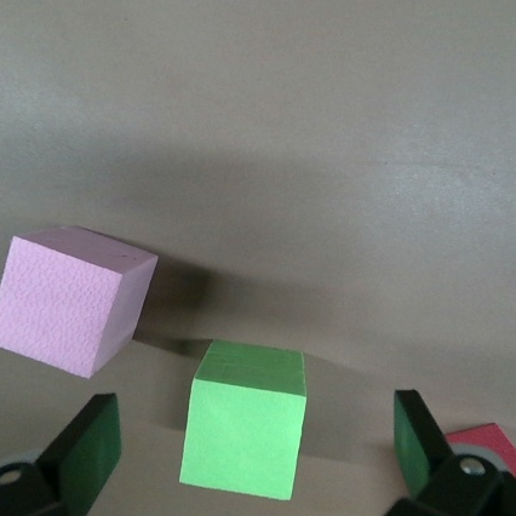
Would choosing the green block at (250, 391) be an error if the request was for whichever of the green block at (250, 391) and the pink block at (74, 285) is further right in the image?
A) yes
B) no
B)
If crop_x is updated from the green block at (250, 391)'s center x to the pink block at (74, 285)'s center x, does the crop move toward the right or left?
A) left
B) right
A)
